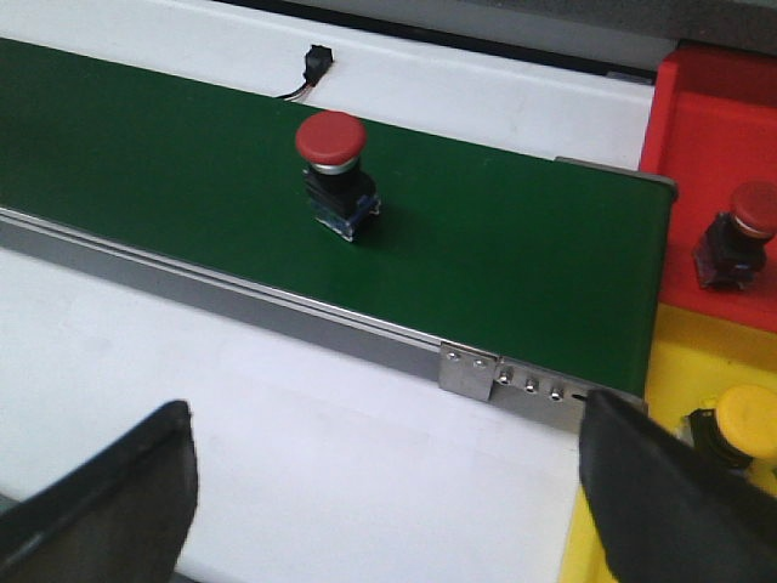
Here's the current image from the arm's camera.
Am I, at my fingertips, closer than 60 centimeters to the yellow tray @ (x=675, y=364)? (yes/no) Yes.
Say whether the arm needs to shift left or right to align with the red button @ (x=736, y=235). Right.
How far off is the yellow button @ (x=731, y=430) from the hand's fingertips? About 25 centimeters.
How far does the hand need to go straight ahead to be even with the red button @ (x=736, y=235)? About 26 centimeters.
